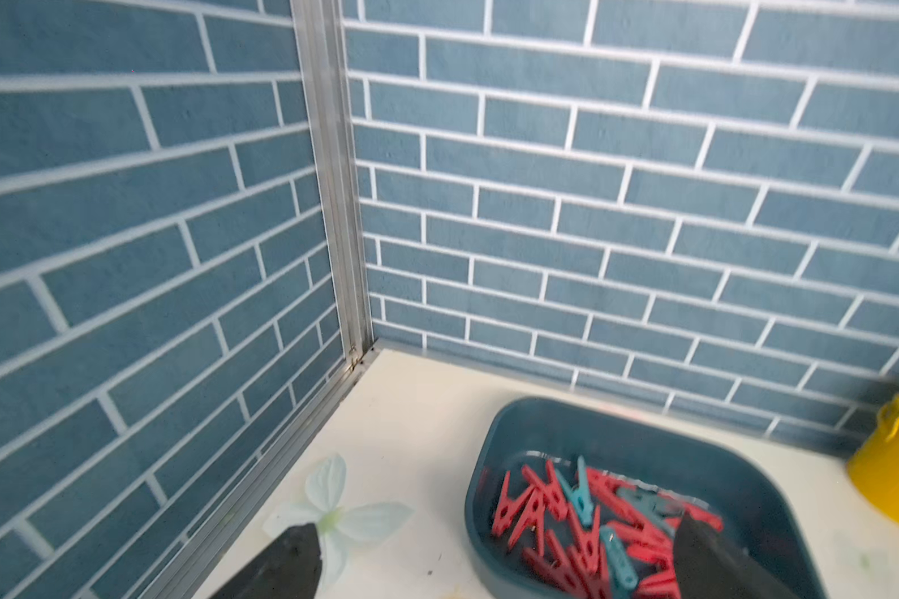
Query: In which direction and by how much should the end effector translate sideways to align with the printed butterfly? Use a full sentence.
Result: The arm's lateral step to align the jaws with the printed butterfly is 14.1 cm to the left.
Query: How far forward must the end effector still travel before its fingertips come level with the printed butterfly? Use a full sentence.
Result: Along the gripper's pointing direction, the printed butterfly lies ahead of the fingertips by 16.2 cm.
